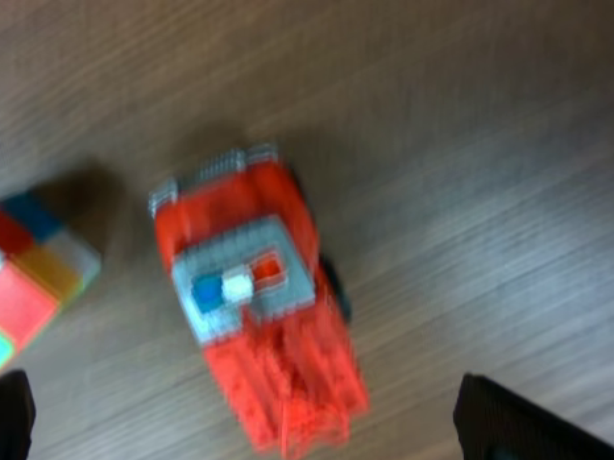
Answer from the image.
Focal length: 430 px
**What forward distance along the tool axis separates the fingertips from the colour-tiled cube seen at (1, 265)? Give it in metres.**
Roughly 0.058 metres ahead of the tips.

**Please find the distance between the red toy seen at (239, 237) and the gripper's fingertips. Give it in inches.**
It's 2.6 inches.

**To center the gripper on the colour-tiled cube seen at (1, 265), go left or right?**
My answer: left.

